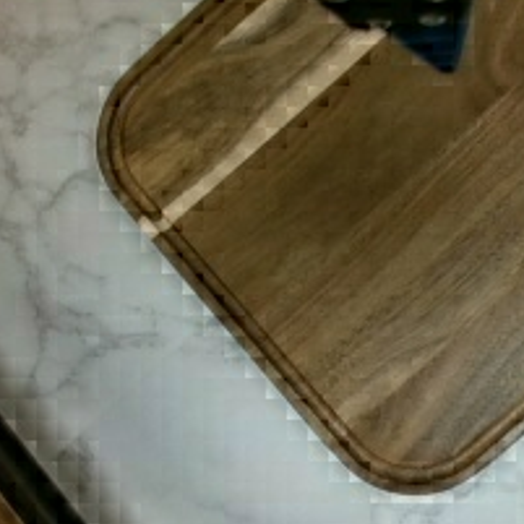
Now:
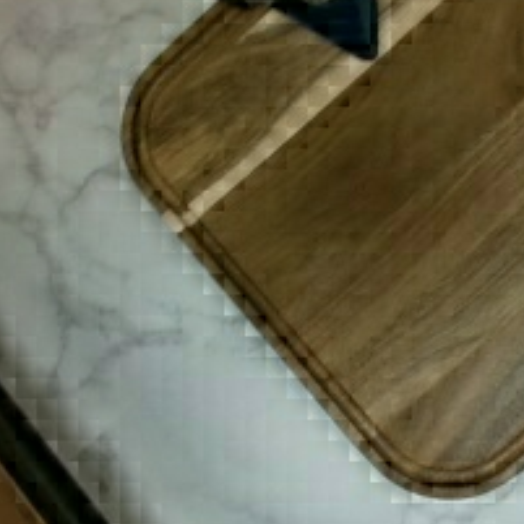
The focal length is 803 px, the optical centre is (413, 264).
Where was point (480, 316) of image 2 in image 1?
[447, 318]
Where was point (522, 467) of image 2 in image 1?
[485, 465]
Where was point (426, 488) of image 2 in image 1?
[394, 486]
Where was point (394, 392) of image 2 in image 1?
[363, 392]
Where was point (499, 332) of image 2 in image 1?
[464, 333]
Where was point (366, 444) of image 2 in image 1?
[337, 443]
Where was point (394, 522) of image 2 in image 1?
[364, 518]
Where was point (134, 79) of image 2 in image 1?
[113, 81]
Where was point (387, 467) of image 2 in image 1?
[357, 466]
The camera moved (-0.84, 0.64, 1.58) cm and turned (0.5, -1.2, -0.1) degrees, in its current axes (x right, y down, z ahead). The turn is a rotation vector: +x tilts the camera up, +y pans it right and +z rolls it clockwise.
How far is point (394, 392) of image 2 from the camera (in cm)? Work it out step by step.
Same point in image 1: (363, 392)
Lens distortion: small
With the camera's turn undone = (363, 392) rotated by (-0.5, 1.2, 0.1) degrees = (380, 399)
Disparity in x = 380 − 394 = -14 px
Pixels from centre = 380 − 413 = -33 px
Depth = (focal length × move right − pixels from centre × move ahead) / disparity = (803 × (-0.84) − (-33) × 1.58) / (-14) = (-674.52 − (-52.14)) / (-14) = -622.38 / (-14) = 44.5 cm
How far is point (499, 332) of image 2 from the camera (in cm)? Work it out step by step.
Same point in image 1: (464, 333)
Lens distortion: small
With the camera's turn undone = (464, 333) rotated by (-0.5, 1.2, 0.1) degrees = (481, 340)
Disparity in x = 481 − 499 = -18 px
Pixels from centre = 481 − 413 = 68 px
Depth = (focal length × move right − pixels from centre × move ahead) / disparity = (803 × (-0.84) − 68 × 1.58) / (-18) = (-674.52 − 107.44) / (-18) = -781.96 / (-18) = 43.4 cm
